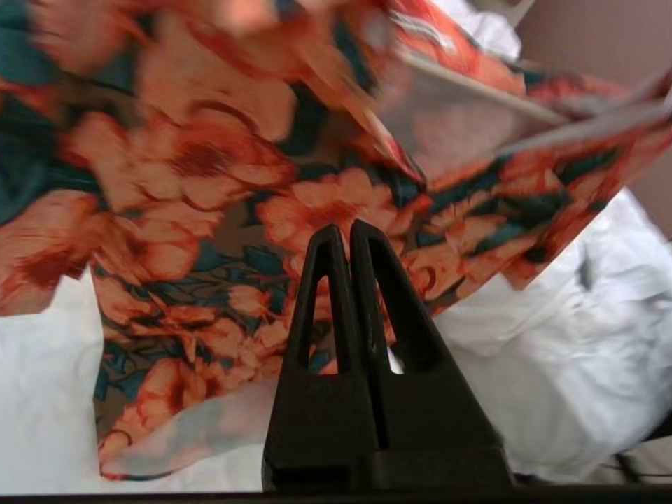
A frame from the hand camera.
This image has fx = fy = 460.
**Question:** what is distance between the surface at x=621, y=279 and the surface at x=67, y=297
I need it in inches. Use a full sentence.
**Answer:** The vector from the surface at x=621, y=279 to the surface at x=67, y=297 has a length of 53.9 inches.

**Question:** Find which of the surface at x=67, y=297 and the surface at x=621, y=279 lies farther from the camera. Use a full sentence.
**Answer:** Of the surface at x=67, y=297 and the surface at x=621, y=279, the one farther from the camera is the surface at x=621, y=279.

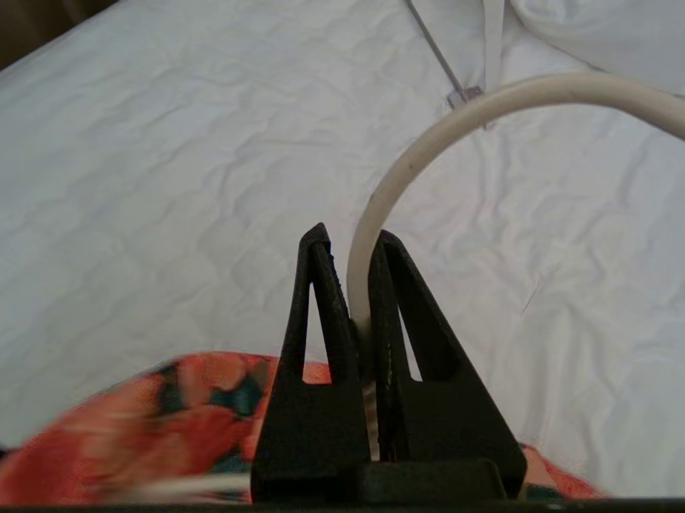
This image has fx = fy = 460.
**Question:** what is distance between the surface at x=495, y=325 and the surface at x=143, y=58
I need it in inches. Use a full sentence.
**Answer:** The vector from the surface at x=495, y=325 to the surface at x=143, y=58 has a length of 26.2 inches.

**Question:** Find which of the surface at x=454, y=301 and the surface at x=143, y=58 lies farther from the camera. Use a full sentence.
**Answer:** Of the surface at x=454, y=301 and the surface at x=143, y=58, the one farther from the camera is the surface at x=143, y=58.

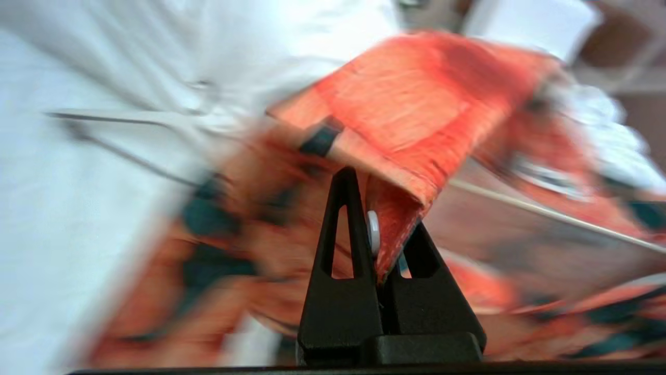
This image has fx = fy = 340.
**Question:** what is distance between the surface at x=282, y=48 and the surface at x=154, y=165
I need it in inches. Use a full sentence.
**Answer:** The vector from the surface at x=282, y=48 to the surface at x=154, y=165 has a length of 15.1 inches.

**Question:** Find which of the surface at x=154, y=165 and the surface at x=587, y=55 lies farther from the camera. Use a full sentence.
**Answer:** Of the surface at x=154, y=165 and the surface at x=587, y=55, the one farther from the camera is the surface at x=587, y=55.

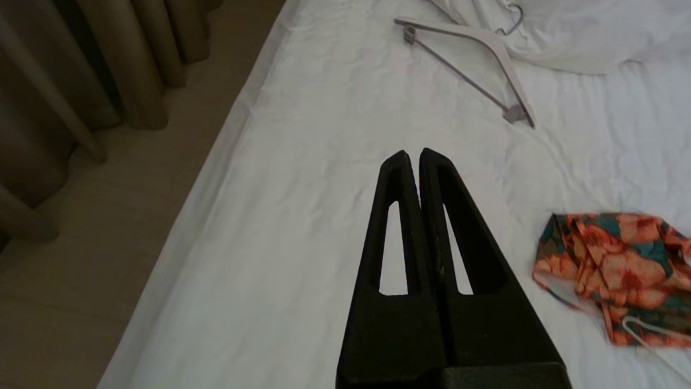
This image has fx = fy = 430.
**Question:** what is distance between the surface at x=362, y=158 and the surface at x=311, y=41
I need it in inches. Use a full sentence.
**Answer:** The vector from the surface at x=362, y=158 to the surface at x=311, y=41 has a length of 13.8 inches.

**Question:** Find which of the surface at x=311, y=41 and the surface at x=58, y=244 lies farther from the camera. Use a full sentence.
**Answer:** Of the surface at x=311, y=41 and the surface at x=58, y=244, the one farther from the camera is the surface at x=58, y=244.

